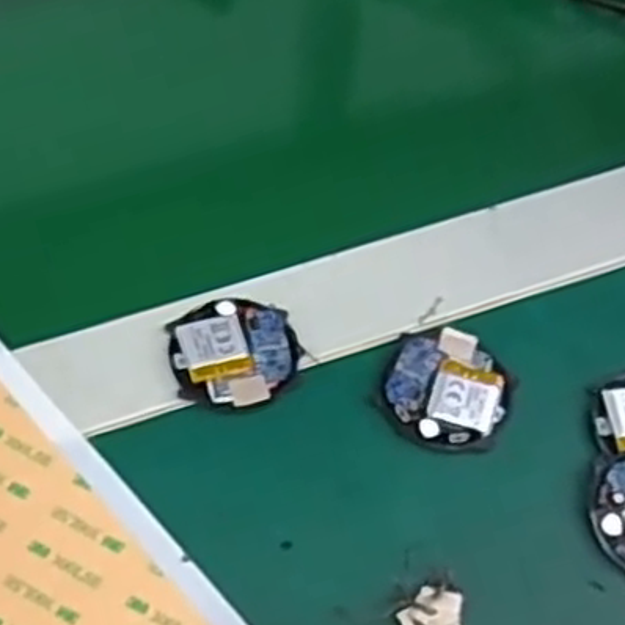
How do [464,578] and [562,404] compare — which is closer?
[464,578]

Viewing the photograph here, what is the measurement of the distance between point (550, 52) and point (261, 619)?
19.21 inches

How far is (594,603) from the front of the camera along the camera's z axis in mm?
328

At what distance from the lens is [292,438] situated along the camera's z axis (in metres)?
0.34

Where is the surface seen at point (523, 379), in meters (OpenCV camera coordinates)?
(0.072, 0.023, 0.367)

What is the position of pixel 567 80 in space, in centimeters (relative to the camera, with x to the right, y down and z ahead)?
(15.7, -14.3, 69.0)

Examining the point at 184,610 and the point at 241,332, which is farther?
the point at 241,332

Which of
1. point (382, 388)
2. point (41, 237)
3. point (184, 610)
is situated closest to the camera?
point (184, 610)

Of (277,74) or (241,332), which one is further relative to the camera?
(277,74)

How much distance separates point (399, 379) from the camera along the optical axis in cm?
35.7

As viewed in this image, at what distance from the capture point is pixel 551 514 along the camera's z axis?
341 mm

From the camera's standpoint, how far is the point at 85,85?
0.68 meters

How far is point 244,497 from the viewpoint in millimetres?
332

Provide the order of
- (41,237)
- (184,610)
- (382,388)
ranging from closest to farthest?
(184,610), (382,388), (41,237)

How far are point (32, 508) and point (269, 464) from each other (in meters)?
0.08

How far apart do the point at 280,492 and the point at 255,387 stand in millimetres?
37

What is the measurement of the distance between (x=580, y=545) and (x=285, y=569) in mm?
95

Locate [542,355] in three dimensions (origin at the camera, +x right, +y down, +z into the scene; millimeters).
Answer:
(79, 16, 374)

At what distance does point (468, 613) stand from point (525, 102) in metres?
0.44

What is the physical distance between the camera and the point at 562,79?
69.1cm

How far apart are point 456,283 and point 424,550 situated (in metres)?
0.11

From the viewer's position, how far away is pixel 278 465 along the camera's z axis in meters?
0.34

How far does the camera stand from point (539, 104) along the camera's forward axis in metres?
0.69
